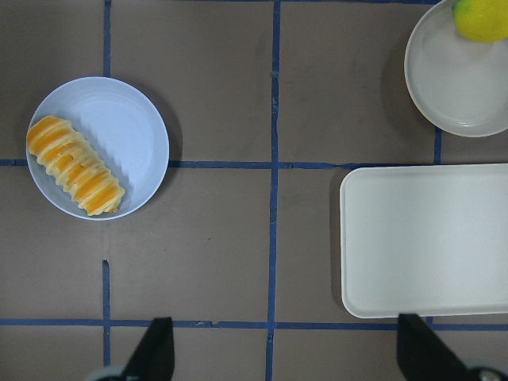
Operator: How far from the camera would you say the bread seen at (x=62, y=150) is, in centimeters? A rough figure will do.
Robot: 49 centimeters
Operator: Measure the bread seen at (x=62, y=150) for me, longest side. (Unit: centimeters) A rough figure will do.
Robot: 16 centimeters
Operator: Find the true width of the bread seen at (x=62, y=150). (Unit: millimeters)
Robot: 65 millimeters
